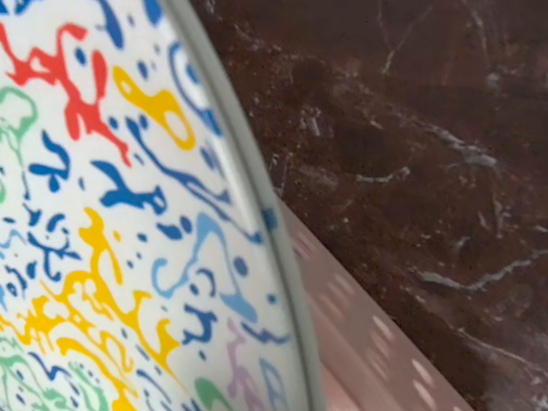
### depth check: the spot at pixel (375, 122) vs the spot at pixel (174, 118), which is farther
the spot at pixel (375, 122)

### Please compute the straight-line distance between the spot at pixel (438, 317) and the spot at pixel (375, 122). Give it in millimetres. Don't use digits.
fifty-nine millimetres

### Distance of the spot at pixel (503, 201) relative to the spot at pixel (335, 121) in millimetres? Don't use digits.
fifty-three millimetres

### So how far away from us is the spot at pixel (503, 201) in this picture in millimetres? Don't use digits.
one hundred sixty-seven millimetres

